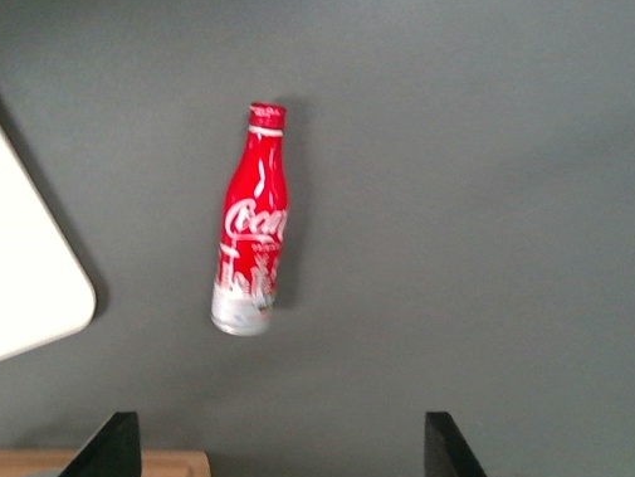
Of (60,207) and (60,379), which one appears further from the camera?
(60,379)

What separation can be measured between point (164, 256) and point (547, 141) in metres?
0.341

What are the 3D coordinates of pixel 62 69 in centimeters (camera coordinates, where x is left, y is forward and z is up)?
(20.2, 38.1, 13.3)

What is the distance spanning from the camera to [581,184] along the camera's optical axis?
41.6 centimetres

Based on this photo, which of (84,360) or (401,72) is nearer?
(401,72)

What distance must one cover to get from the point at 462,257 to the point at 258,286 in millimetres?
183

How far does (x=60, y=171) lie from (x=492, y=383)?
44.2 cm

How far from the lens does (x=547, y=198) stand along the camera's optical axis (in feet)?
1.376

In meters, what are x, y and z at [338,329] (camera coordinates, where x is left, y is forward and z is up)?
(-0.020, 0.453, -0.085)

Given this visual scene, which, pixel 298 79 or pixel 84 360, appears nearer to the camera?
pixel 298 79

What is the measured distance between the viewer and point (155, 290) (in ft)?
1.439

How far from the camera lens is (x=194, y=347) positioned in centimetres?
45.7

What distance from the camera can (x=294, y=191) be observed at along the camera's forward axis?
16.32 inches

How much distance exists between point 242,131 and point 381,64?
0.403ft

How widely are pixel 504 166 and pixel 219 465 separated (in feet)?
1.330

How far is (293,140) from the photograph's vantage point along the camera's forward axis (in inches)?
15.81

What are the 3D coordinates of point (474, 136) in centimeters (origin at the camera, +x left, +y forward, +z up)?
(-12.9, 40.3, 8.4)

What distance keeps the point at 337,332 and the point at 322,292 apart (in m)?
0.044

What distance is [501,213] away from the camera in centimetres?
42.2

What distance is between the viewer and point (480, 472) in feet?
0.348

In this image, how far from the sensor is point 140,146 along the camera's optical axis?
15.76 inches

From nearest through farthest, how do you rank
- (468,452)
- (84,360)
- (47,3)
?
1. (468,452)
2. (47,3)
3. (84,360)

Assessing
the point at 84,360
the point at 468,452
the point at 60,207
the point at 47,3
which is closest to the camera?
the point at 468,452
